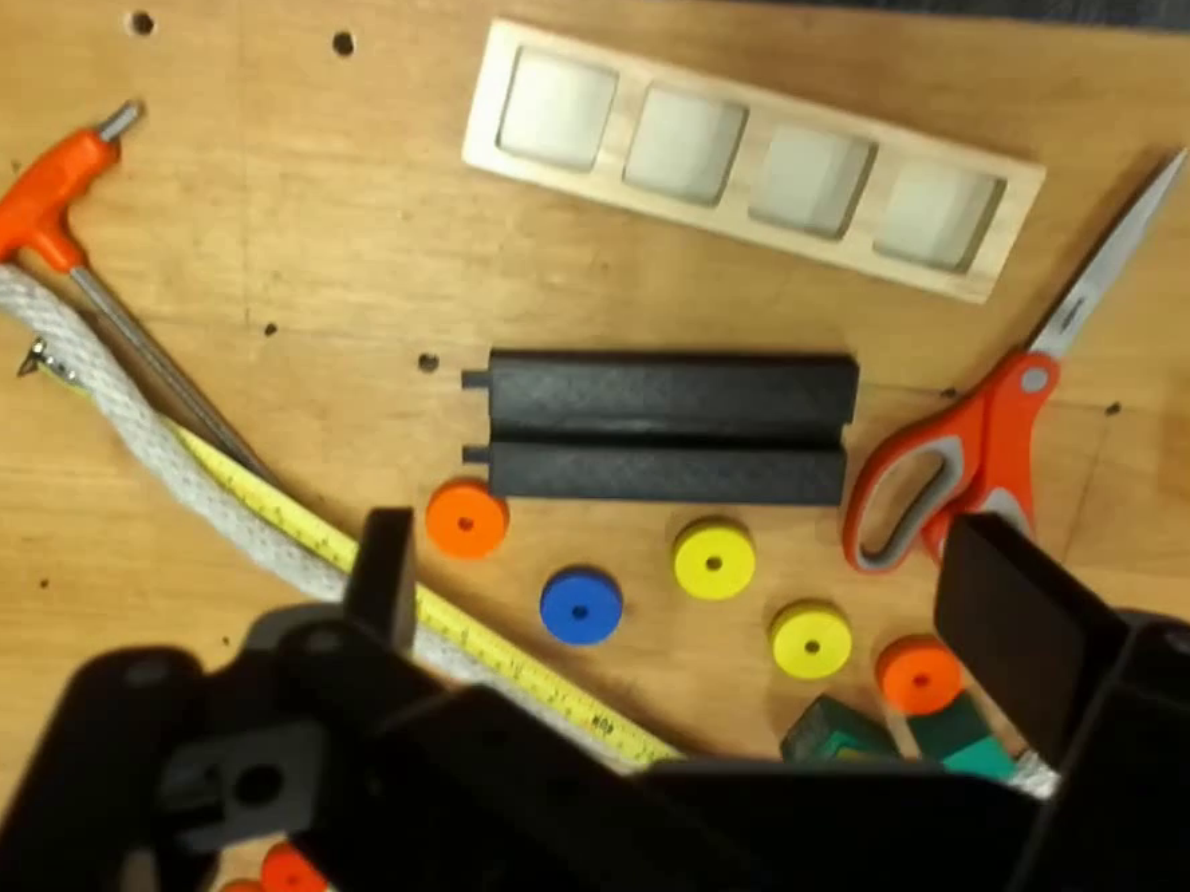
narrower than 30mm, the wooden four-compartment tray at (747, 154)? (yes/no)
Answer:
No.
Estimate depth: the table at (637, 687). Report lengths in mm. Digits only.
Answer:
484
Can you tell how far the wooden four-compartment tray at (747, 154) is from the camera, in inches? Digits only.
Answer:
15.2
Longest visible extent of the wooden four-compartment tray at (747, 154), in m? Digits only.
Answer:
0.221
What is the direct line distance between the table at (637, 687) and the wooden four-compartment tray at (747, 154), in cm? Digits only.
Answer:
25.8
